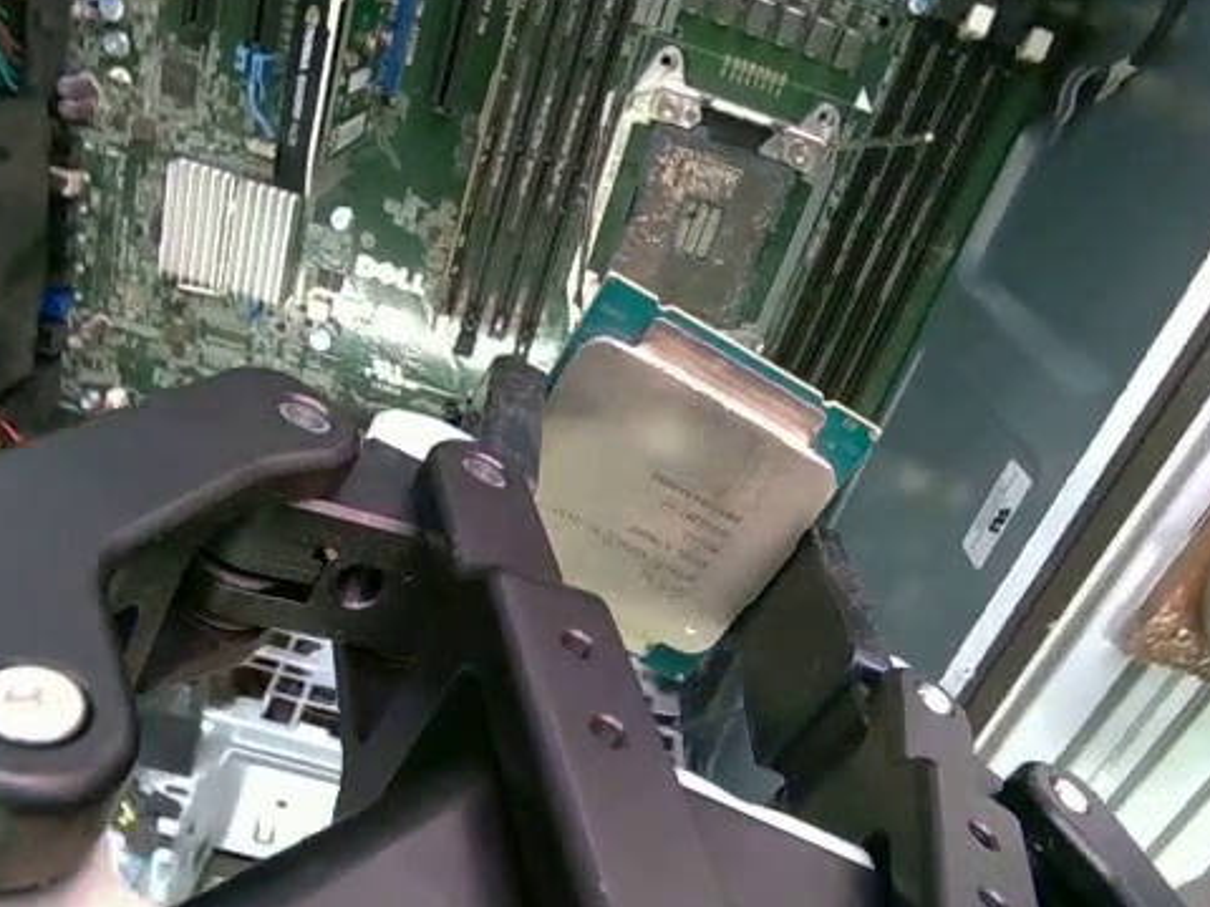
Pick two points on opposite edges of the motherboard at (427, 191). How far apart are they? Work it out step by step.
Real span ≈ 31.8 cm
Edge pixels: (74, 191), (984, 191)
Apparent span = 984 − 74 = 910 px
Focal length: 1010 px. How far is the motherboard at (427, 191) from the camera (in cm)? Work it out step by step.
Distance = focal length × real span ÷ apparent span = 1010 × 31.8 ÷ 910 = 35.3 cm
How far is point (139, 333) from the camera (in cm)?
37.8
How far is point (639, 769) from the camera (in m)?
0.07
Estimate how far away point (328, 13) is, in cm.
26.0
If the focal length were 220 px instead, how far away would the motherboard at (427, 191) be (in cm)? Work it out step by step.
Distance = focal length × real span ÷ apparent span = 220 × 31.8 ÷ 910 = 7.7 cm
